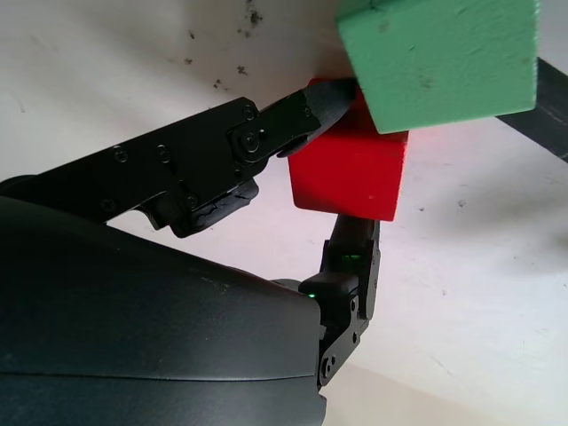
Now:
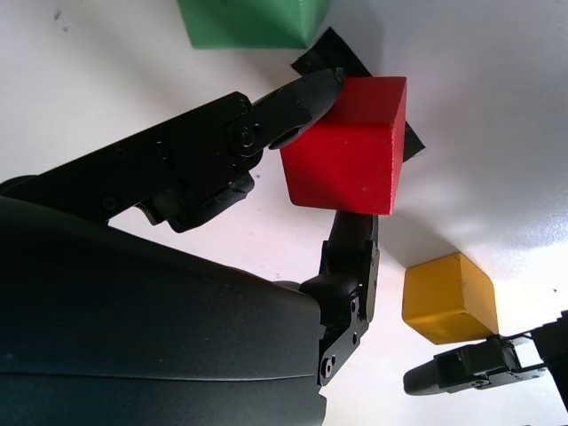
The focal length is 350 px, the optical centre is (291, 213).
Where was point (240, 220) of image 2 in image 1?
[400, 252]
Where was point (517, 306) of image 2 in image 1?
out of view
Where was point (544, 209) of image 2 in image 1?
out of view
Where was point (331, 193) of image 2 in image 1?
moved
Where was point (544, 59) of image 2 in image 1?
out of view
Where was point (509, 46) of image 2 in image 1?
out of view
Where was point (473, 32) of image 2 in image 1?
out of view
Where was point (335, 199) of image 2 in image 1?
moved
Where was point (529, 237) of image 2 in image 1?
out of view
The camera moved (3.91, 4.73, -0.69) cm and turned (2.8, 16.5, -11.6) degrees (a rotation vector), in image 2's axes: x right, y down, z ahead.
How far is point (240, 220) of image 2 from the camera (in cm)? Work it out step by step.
Same point in image 1: (400, 252)
Lens distortion: small
Without the rotation = (400, 252) rotated by (-2.8, -16.5, 11.6) degrees = (286, 278)
Parallax in y = 278 - 220 = 58 px
Pixels from centre = 278 - 213 = 65 px
Depth = (focal length * move down - pixels from centre * move ahead) / parallax = (350 * 4.73 - 65 * (-0.69)) / 58 = (1655.5 - (-44.85)) / 58 = 1700.35 / 58 = 29.3 cm
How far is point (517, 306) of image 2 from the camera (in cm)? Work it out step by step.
Same point in image 1: out of view, so can't triangulate
Estimated depth: about 28.1 cm
